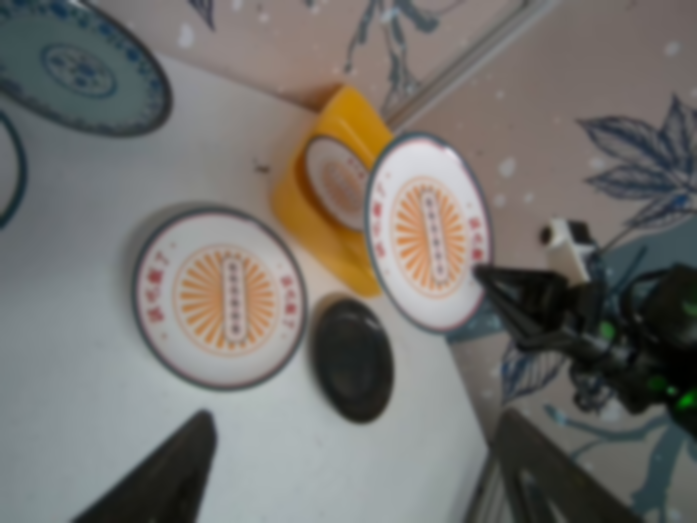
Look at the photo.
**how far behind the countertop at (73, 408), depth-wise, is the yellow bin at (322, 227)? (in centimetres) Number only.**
15.2

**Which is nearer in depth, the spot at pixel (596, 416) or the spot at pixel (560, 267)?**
spot at pixel (560, 267)

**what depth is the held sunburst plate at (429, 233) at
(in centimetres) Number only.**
28.7

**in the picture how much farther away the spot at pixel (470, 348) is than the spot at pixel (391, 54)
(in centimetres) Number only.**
12.8

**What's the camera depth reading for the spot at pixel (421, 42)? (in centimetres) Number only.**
53.3

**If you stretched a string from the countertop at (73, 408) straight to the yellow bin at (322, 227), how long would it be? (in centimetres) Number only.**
25.9

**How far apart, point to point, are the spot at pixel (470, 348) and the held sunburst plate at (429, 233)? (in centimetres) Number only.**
47.2

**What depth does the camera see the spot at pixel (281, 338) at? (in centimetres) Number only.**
33.9

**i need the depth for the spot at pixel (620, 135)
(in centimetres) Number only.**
45.4

